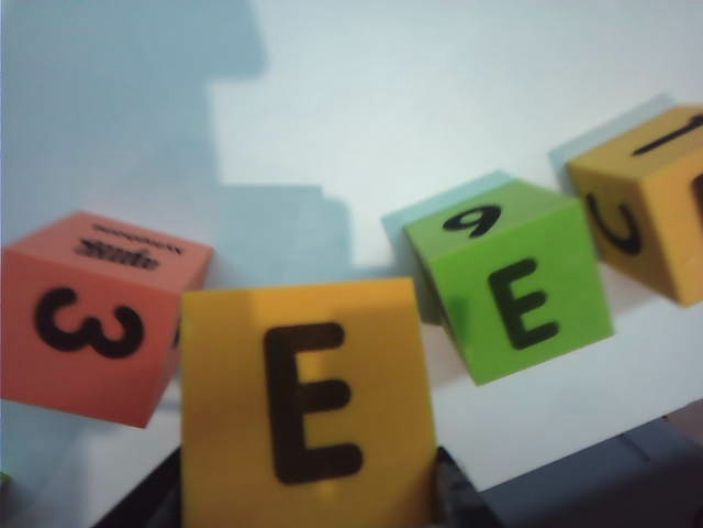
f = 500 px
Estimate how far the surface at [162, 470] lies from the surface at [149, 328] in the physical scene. About 7.6 cm.
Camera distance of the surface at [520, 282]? Somewhere near 16.0 cm.
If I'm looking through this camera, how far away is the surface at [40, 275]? Approximately 14.5 cm.
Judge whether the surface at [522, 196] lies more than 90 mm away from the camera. yes
